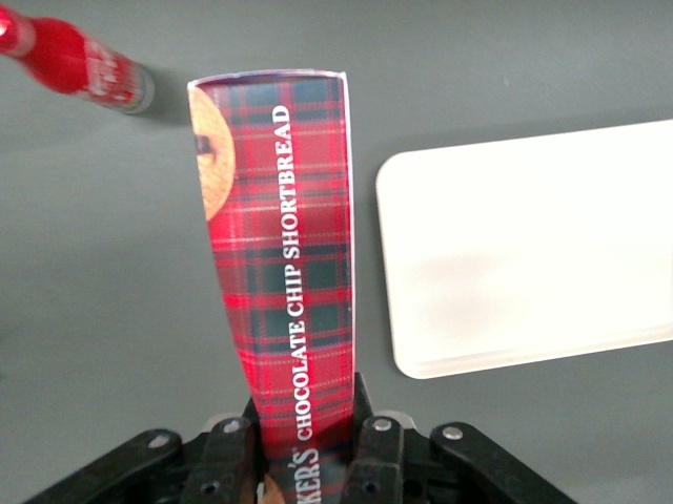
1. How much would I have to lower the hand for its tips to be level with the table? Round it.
30 cm
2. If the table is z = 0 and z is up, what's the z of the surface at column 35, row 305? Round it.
0 cm
